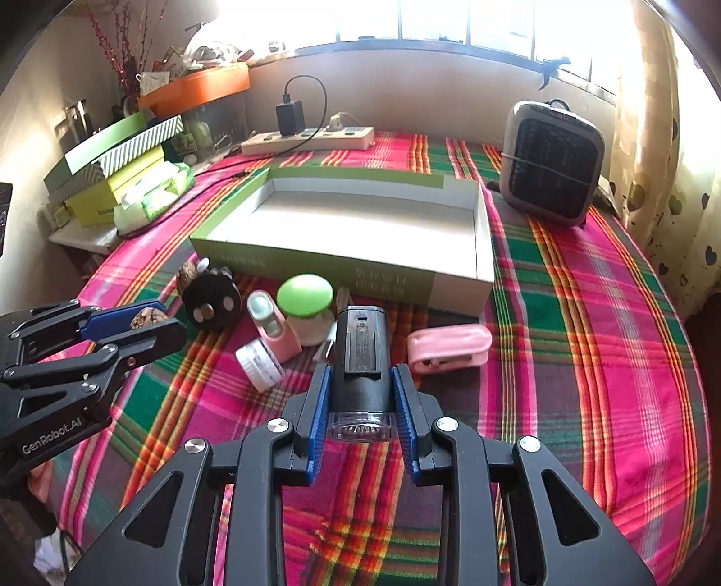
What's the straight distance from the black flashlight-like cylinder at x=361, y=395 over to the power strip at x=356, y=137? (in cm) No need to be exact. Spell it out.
forty-three centimetres
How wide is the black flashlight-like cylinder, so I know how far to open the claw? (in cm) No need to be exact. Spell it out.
two centimetres
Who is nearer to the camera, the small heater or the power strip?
the small heater
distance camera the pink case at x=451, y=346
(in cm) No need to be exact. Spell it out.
fourteen centimetres
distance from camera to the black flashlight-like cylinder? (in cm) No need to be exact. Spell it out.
ten centimetres
